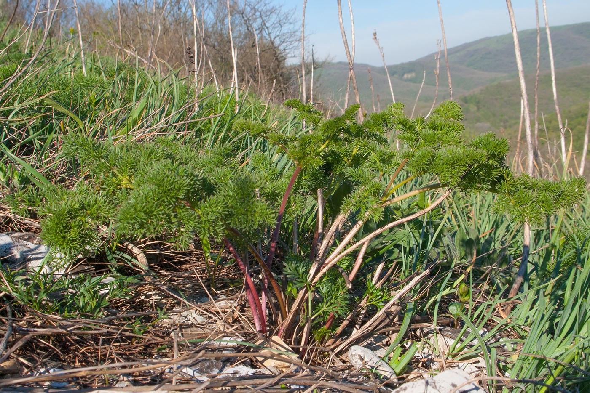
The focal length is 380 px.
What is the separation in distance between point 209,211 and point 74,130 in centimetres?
166

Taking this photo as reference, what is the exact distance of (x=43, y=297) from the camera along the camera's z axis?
4.25 feet

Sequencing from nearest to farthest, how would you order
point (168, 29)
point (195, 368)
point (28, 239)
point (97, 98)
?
point (195, 368) → point (28, 239) → point (97, 98) → point (168, 29)

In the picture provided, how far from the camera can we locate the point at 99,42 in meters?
6.53

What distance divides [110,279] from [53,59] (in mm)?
2689

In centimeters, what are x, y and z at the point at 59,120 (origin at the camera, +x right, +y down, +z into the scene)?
(-144, -46, 231)

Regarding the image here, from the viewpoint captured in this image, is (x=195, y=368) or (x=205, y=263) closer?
(x=195, y=368)

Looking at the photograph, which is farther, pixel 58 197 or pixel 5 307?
pixel 5 307

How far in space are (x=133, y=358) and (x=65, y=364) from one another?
0.63ft

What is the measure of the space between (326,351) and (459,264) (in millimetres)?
892

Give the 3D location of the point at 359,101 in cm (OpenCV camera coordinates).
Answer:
(41, -60, 240)

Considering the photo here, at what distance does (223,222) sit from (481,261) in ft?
5.17

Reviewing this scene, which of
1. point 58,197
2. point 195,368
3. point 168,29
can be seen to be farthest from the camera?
point 168,29

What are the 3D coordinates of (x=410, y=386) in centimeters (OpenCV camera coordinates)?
(36, 59, 118)

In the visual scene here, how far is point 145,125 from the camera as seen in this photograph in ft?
7.43

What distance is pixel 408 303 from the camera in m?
1.51

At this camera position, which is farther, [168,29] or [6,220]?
[168,29]

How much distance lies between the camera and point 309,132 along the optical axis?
9.91 ft

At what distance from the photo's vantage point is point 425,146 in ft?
4.00

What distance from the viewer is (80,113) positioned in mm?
2436

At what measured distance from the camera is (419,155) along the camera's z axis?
3.71 ft

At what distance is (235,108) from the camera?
3.18 meters

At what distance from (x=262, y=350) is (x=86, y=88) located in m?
2.27
